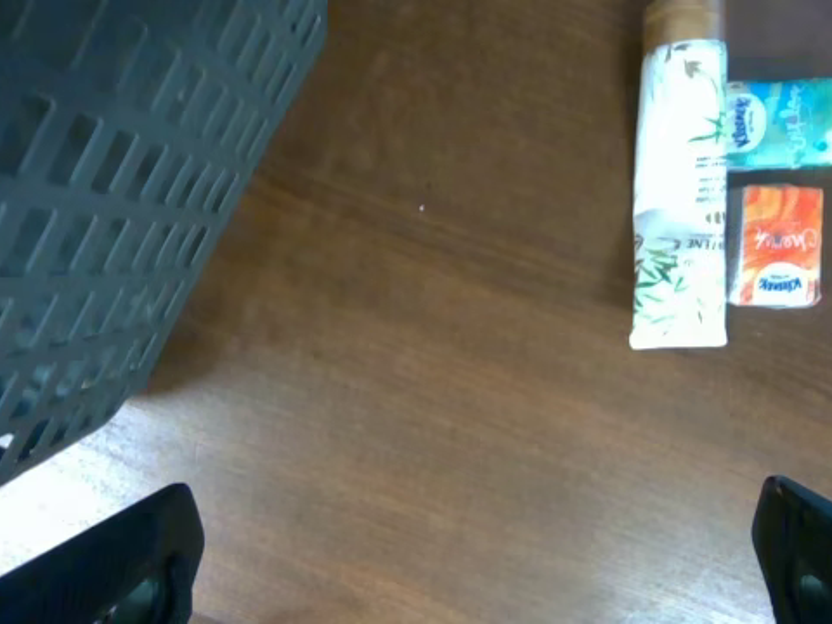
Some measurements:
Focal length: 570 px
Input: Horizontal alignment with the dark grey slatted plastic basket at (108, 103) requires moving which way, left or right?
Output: Left.
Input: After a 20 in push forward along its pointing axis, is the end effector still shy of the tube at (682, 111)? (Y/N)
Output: N
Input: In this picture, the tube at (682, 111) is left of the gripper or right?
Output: My answer: right.
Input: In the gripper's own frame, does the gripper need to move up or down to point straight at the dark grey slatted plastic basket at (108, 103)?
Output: Shift up.
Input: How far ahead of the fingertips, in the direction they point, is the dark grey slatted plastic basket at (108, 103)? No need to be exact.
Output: About 0.14 m along the axis.
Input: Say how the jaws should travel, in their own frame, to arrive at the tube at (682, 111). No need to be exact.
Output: The gripper should go 0.12 m to the right, 0.03 m up and 0.28 m forward.
